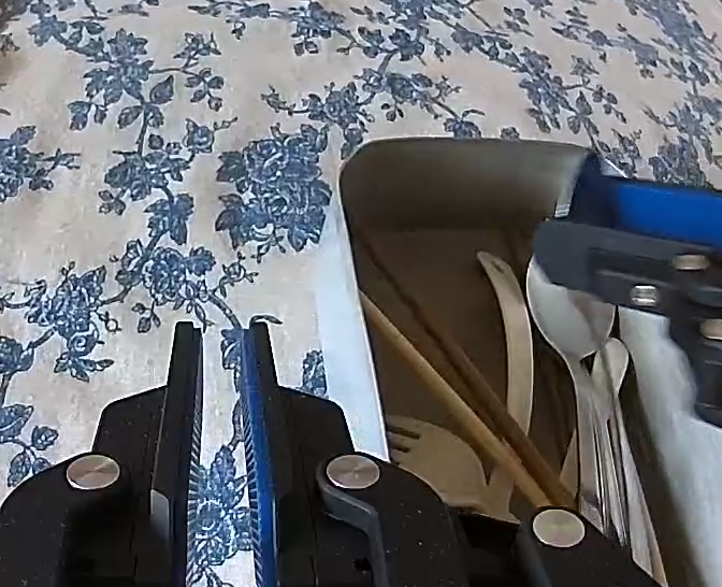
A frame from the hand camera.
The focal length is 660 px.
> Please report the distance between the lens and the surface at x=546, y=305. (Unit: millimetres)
239
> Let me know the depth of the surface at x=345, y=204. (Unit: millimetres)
232
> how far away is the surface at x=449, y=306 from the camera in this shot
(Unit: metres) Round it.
0.25
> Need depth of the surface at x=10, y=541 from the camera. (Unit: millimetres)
65
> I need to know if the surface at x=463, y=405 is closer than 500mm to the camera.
Yes.
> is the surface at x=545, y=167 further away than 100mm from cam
Yes.
